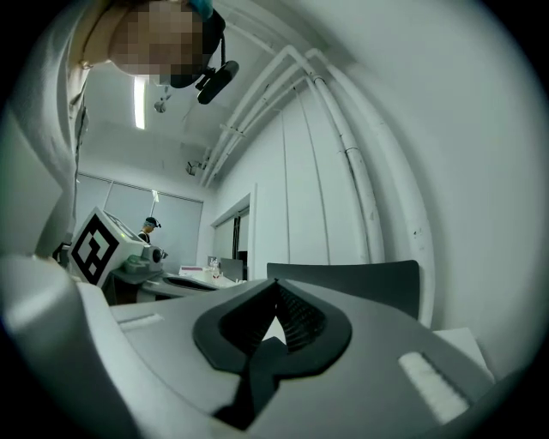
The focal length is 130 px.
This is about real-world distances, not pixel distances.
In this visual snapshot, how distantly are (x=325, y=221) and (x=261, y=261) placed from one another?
674 mm

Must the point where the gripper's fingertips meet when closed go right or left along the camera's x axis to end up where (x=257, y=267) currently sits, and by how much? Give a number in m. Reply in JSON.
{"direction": "left", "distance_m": 0.160}

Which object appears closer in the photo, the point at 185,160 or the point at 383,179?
the point at 383,179

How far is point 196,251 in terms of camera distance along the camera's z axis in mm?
2595

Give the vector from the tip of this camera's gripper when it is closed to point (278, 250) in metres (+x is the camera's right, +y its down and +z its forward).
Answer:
(0.023, 0.219, 0.868)

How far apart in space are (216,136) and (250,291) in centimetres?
330.9

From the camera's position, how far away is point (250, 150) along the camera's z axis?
1953 millimetres

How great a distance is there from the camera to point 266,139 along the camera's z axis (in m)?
1.600

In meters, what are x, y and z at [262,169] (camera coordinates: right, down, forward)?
(-0.156, -0.540, 1.460)

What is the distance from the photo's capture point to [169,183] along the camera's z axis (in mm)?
2400

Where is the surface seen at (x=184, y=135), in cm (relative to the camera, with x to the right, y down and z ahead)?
(-213.2, -186.0, 237.1)

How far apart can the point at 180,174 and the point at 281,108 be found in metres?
2.637

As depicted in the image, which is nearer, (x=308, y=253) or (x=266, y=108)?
(x=308, y=253)

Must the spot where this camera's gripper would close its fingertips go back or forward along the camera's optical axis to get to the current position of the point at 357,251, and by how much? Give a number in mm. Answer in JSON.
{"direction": "forward", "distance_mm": 441}

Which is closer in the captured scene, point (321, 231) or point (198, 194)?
point (321, 231)

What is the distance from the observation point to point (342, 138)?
2.351 ft

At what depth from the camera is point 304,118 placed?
1087 mm

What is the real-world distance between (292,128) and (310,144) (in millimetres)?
439

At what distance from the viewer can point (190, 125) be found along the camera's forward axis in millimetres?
2137

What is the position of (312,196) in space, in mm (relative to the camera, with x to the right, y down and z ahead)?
(242, -125, 839)

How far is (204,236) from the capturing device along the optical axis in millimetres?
2796

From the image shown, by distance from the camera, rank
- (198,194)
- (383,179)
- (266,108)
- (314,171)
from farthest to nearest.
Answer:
(198,194)
(266,108)
(314,171)
(383,179)

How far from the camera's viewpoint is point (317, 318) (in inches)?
2.27

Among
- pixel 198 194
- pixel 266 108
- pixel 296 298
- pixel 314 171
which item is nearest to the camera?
pixel 296 298

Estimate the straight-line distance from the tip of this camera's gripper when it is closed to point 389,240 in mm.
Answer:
601

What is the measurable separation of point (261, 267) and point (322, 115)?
4.687 ft

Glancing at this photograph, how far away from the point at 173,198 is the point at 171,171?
0.666m
